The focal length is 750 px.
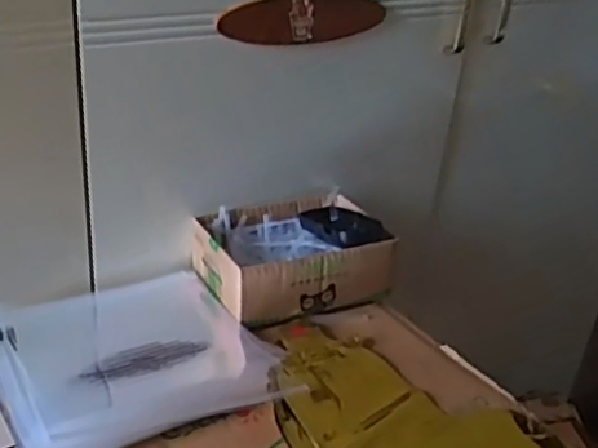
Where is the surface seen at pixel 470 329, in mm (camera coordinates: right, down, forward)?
(336, 208, 1478)

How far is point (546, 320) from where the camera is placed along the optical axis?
1.46 m

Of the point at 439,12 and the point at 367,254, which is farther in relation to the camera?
the point at 439,12

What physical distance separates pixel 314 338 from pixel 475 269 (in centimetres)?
76.2

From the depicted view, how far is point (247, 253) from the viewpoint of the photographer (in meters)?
0.81

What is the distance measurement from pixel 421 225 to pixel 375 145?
16.1 cm

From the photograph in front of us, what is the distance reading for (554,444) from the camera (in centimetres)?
66.2

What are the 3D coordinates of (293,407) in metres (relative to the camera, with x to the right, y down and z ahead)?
(-0.005, 0.160, 0.651)

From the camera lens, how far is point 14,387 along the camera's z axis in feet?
2.05

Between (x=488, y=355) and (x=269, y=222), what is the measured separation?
2.671ft

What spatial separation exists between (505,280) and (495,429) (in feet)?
2.68

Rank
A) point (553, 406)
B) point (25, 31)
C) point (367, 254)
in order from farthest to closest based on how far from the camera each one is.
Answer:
point (553, 406) > point (367, 254) > point (25, 31)

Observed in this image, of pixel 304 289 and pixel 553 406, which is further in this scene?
pixel 553 406

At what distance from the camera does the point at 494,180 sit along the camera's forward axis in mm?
1399

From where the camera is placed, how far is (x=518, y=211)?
55.04 inches

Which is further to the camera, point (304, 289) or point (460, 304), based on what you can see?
point (460, 304)

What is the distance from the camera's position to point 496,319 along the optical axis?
4.826 feet

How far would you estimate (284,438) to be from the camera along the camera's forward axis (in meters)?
0.62

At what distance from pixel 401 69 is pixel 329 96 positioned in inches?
3.61

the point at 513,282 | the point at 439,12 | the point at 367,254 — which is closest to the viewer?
the point at 367,254

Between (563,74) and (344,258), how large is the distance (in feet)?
2.28

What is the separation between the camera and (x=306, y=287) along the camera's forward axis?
2.518 ft

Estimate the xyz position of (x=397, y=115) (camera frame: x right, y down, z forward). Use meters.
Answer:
(0.121, -0.134, 0.937)
